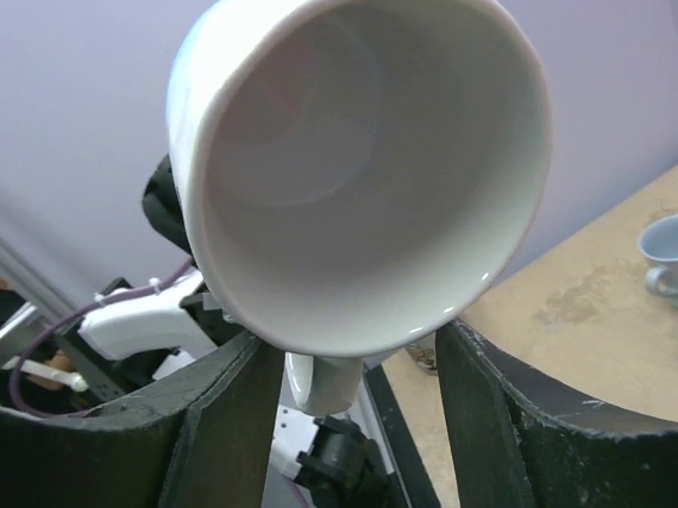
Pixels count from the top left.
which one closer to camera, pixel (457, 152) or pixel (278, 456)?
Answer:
pixel (457, 152)
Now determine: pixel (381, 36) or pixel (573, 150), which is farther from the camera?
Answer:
pixel (573, 150)
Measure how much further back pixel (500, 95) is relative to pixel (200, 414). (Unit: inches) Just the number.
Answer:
1.5
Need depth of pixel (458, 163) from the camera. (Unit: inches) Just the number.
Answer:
5.2
